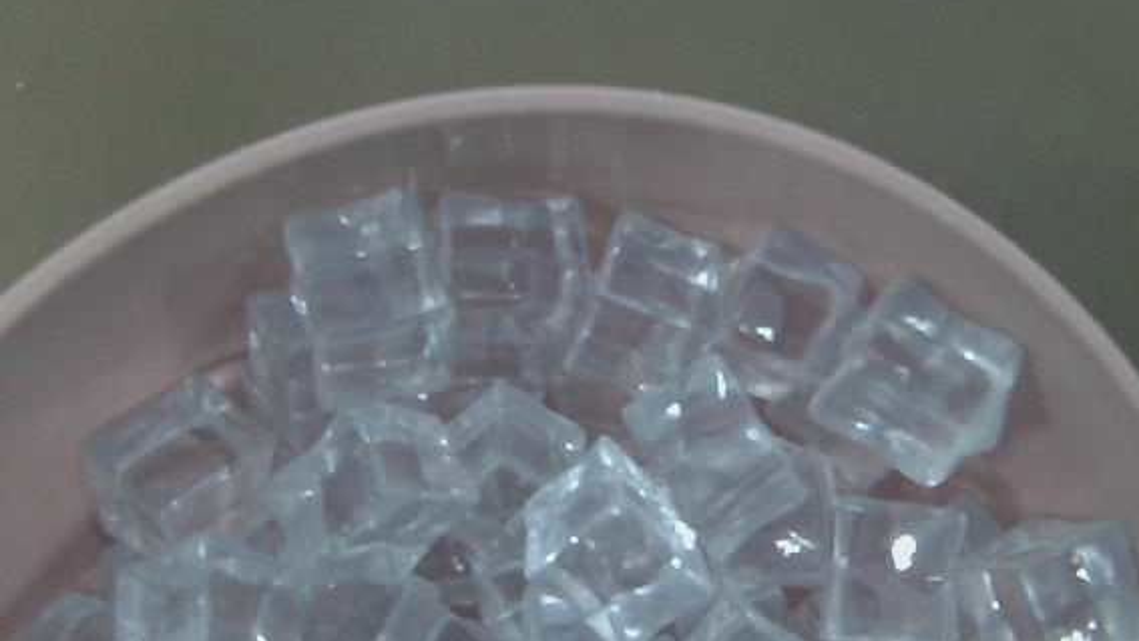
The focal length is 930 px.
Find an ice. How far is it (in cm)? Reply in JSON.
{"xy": [917, 390], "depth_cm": 15.4}
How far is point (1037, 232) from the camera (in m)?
0.238
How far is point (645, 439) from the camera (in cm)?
16.5
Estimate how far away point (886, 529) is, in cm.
16.2
